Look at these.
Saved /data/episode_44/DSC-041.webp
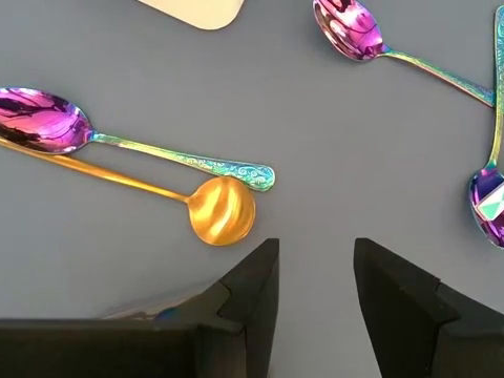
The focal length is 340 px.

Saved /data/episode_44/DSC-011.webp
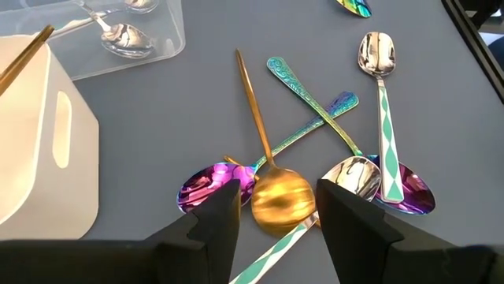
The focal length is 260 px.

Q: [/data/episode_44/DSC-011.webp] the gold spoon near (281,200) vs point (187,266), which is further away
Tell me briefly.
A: I think the gold spoon near (281,200).
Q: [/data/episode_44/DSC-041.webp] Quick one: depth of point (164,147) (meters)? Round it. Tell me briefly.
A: It's roughly 0.26 m from the lens.
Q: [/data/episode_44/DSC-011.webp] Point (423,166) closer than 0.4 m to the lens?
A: Yep.
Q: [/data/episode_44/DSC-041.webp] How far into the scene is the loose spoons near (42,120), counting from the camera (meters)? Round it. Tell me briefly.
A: Its depth is about 0.24 m.
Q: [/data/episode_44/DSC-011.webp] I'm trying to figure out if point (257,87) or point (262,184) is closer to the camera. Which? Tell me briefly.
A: Point (262,184) is the nearer one.
